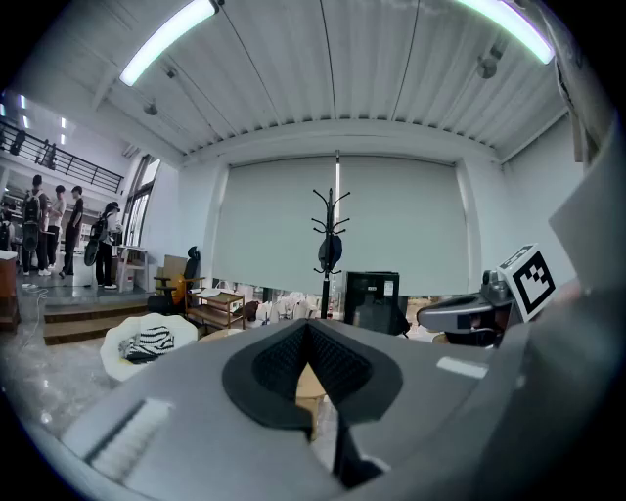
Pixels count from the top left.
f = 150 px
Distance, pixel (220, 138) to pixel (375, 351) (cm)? They're about 295.4 cm apart.
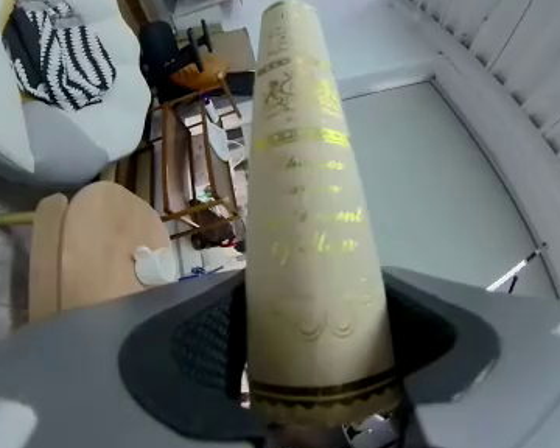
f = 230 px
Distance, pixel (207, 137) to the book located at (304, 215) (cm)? They're about 108.9 cm apart.
